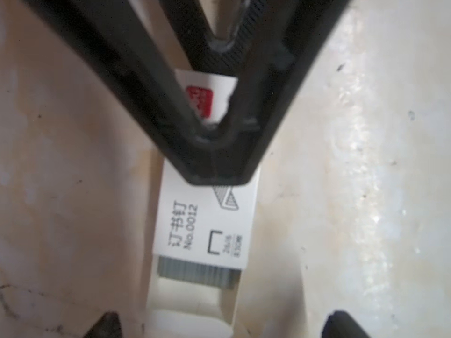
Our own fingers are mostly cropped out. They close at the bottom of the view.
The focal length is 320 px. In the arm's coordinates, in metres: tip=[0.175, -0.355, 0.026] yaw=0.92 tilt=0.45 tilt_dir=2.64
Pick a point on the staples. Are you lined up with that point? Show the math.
Staples: pixel (197, 270)
Spot straight below the gripper: (223, 318)
Error right in the image ≈ -0.008 m
Error up in the image ≈ 0.014 m
Image right, in the arm's axes = (cos(yaw), sin(yaw)) = (cos(0.92), sin(0.92)) = (0.606, 0.796)
Image up, in the arm's axes = (-sin(yaw), cos(yaw)) = (-0.796, 0.606)
Move = error right · image right + error up · image up = -0.008 · (0.606, 0.796) + 0.014 · (-0.796, 0.606) = (-0.016, 0.002) m
Target = tip + move = (0.175, -0.355) + (-0.016, 0.002) = (0.159, -0.353) m
Length of the move = √((-0.016)² + 0.002²) = 0.016 m
Lined up (within 0.02 m)? 0.016 < 0.02, so yes
